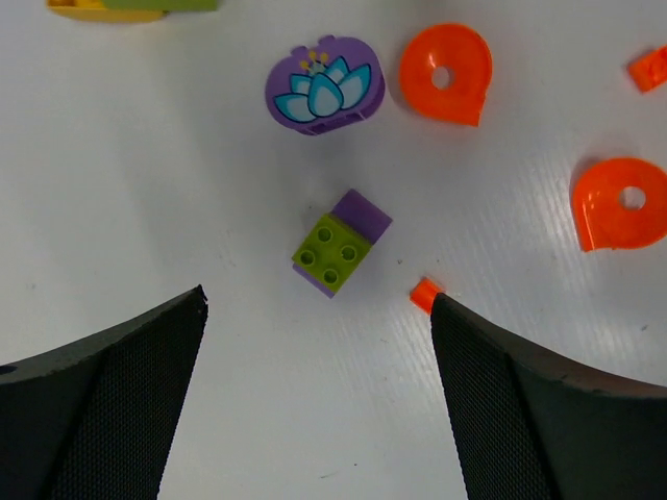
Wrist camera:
> If I'm facing the camera, should I look to my right or left of the flat orange disc to find the small square lime-green-on-purple brick at <341, 243>?
Right.
> If the photo were a map with north at the top, would the flat orange disc be north of the small square lime-green-on-purple brick at <341, 243>?
Yes.
> Which side of the flat orange disc, right or left from the camera's view, can a gripper come in from sideways with no risk of bumping the small square lime-green-on-purple brick at <341, 243>?
Right.
> If the photo is rotated 90 degrees clockwise, which ends up farther left: the flat orange disc or the tiny orange chip at <424, 295>?
The tiny orange chip.
